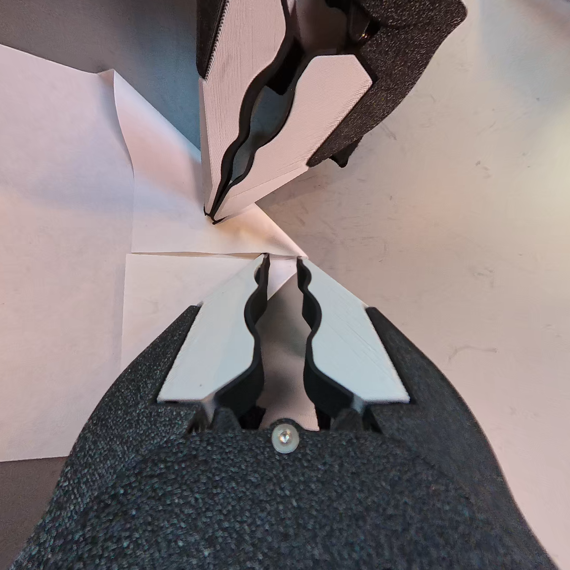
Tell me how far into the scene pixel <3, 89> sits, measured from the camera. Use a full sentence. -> The camera's distance to pixel <3, 89> comes out to 137 millimeters.
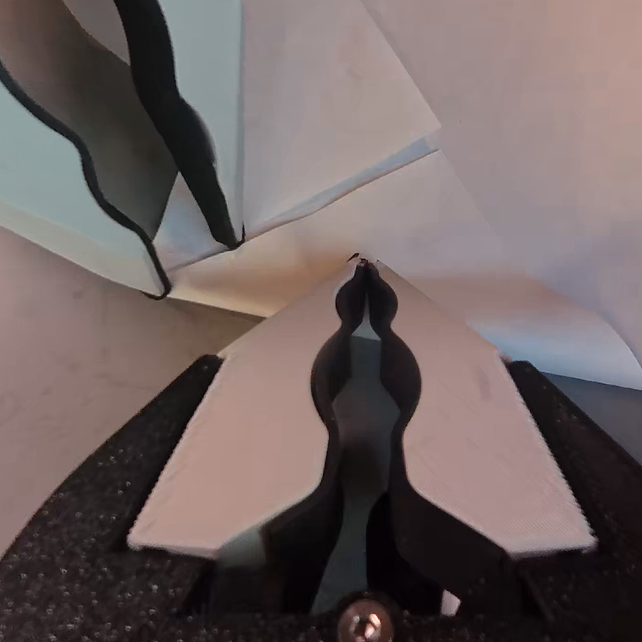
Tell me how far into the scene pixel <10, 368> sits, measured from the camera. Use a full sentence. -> The camera's distance to pixel <10, 368> comes out to 139 millimeters.
